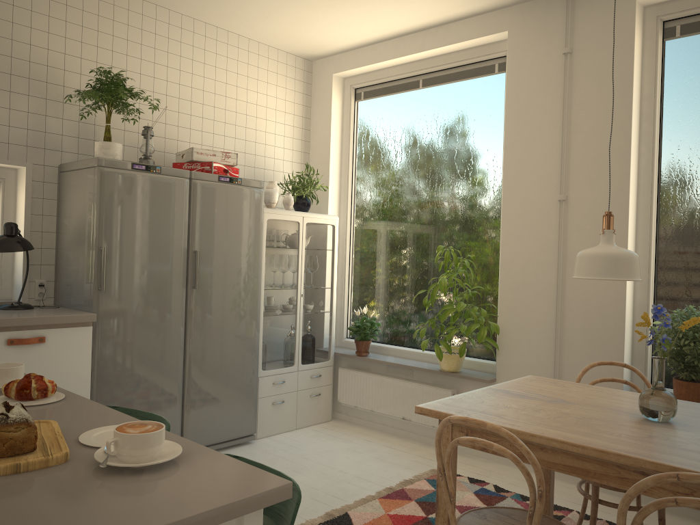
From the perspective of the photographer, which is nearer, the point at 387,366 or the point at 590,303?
the point at 590,303

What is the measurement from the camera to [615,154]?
11.2ft

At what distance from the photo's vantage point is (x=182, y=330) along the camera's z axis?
3.63 m

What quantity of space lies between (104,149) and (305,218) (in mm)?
1509

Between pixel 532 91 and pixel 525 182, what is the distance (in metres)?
0.56

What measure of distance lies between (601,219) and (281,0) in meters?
2.39

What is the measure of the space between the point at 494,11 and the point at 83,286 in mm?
3033

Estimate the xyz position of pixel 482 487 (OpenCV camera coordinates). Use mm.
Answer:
(741, 1276, 3378)

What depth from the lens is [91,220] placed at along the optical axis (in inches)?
128

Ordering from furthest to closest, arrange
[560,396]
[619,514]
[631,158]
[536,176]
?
[536,176] > [631,158] > [560,396] > [619,514]

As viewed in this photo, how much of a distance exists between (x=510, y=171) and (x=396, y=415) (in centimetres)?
185

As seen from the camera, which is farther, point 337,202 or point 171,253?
point 337,202

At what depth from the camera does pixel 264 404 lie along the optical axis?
13.7ft

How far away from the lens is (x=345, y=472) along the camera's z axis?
11.8ft

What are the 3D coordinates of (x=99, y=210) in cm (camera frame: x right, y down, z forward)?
(-134, -25, 324)

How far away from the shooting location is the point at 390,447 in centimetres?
409

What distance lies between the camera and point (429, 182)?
4462mm

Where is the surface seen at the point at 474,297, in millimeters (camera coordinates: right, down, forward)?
(857, 274, 4189)

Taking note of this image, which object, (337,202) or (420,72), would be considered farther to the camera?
(337,202)

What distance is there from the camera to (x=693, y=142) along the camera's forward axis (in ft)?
10.8

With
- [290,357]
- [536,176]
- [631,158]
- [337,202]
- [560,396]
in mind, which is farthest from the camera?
[337,202]

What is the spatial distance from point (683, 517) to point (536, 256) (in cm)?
157

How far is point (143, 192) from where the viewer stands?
3.41 meters
